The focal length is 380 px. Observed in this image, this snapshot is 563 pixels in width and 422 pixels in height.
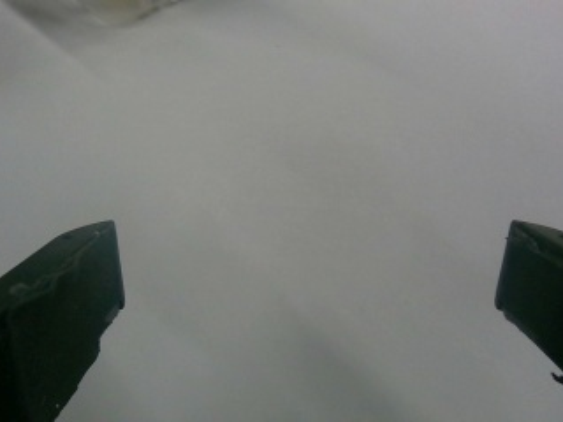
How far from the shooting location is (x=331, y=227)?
189 mm

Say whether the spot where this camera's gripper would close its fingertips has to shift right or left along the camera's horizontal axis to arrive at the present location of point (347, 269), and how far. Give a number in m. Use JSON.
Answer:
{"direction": "right", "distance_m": 0.023}

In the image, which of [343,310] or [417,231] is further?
[417,231]

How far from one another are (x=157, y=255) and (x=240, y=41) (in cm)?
17.0

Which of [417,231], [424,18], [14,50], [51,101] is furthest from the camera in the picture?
[424,18]

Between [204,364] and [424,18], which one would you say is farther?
[424,18]

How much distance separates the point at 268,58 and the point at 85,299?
0.745 ft

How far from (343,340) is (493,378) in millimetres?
60

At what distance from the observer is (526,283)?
0.261 ft

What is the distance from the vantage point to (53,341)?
0.06 meters

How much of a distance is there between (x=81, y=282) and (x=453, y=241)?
0.542 ft

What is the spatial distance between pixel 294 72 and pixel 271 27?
5.4 centimetres

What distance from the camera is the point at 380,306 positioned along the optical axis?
168mm

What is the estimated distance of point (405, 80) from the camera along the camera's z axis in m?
0.25

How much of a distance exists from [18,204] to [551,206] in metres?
0.27

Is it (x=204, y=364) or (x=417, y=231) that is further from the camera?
(x=417, y=231)

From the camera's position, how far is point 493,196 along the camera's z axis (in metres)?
0.20

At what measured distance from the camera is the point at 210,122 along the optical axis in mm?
229

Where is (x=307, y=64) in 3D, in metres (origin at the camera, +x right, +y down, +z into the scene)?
(0.017, -0.100, 0.259)

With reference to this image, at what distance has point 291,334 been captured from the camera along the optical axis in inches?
6.37

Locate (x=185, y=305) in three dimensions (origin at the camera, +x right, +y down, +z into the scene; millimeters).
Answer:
(-43, 42, 170)

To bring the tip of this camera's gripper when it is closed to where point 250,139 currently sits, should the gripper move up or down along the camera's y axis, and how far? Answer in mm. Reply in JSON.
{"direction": "up", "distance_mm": 48}

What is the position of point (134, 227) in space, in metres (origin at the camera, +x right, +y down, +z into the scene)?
(-0.073, 0.008, 0.190)

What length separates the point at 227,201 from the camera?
0.20 meters

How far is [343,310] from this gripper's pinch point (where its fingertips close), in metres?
0.07

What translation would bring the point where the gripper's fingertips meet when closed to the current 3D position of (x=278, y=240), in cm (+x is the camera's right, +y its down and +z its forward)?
(-0.8, 0.8, 7.4)

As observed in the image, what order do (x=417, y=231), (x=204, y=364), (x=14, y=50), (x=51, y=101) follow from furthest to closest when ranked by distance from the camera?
(x=14, y=50) > (x=51, y=101) > (x=417, y=231) > (x=204, y=364)
